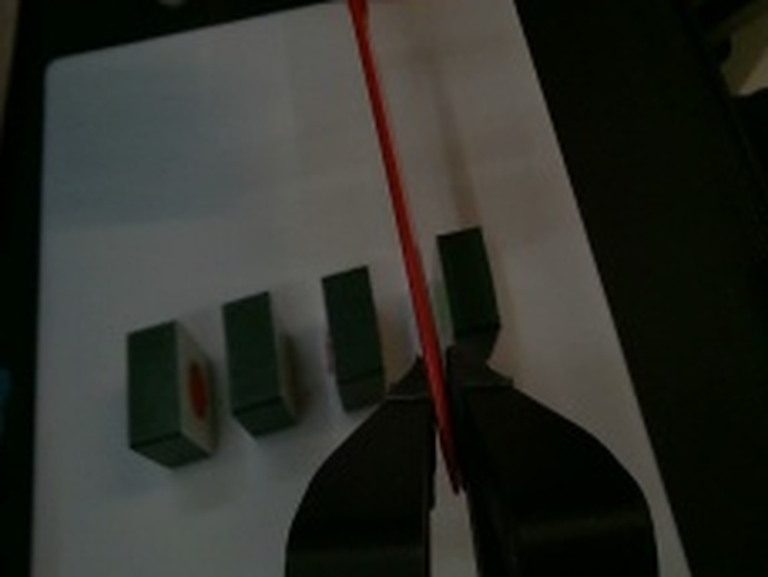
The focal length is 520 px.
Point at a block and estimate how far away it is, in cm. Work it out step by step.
Location: (172, 397)
Edge pixels: (129, 394), (212, 394)
Apparent size = 212 − 129 = 83 px
Real size ≈ 3.0 cm
Depth = focal length × real size / apparent size = 520 × 3.0 / 83 = 18.8 cm
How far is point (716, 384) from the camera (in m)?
0.210
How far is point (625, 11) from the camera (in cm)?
27.2
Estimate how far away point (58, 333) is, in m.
0.205
